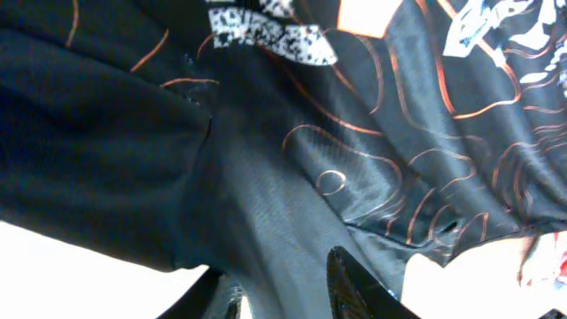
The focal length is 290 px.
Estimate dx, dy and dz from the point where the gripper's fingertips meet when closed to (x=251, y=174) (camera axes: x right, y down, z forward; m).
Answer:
(-0.014, -0.028, 0.025)

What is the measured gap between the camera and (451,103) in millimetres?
167

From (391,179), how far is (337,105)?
0.204 ft

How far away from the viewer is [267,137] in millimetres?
121

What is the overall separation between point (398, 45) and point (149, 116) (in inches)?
4.22

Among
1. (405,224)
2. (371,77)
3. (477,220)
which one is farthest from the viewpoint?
(477,220)

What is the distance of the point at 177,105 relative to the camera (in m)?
0.098

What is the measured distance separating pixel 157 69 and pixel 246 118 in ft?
0.119

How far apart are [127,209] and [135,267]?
2.4cm

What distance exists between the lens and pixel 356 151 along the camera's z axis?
141 mm

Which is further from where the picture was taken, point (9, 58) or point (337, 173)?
point (337, 173)

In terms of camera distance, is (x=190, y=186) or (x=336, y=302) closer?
(x=336, y=302)

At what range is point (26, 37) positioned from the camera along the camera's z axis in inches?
2.90

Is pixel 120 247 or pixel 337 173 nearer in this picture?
pixel 120 247

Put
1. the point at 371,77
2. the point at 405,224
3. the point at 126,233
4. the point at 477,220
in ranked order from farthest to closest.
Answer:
the point at 477,220, the point at 405,224, the point at 371,77, the point at 126,233

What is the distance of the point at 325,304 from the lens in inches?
6.89

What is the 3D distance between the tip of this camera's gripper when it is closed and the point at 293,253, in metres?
0.053

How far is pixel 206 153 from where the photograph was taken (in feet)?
0.366

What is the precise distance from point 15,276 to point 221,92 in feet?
0.292

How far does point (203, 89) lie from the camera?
0.104 meters

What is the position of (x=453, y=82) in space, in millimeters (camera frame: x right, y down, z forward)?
(94, -44, 161)

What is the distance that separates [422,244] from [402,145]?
95 mm

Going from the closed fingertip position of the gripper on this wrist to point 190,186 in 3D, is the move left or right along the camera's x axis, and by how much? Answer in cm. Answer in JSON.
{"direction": "left", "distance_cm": 3.6}

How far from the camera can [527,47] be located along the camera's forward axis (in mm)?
184

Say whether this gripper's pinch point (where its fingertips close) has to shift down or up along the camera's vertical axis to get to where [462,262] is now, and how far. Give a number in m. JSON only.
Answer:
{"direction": "down", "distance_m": 0.064}

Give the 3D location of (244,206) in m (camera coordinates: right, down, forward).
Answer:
(-0.017, 0.019, 0.122)

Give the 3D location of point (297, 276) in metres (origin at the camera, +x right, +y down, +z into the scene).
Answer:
(0.006, 0.061, 0.152)
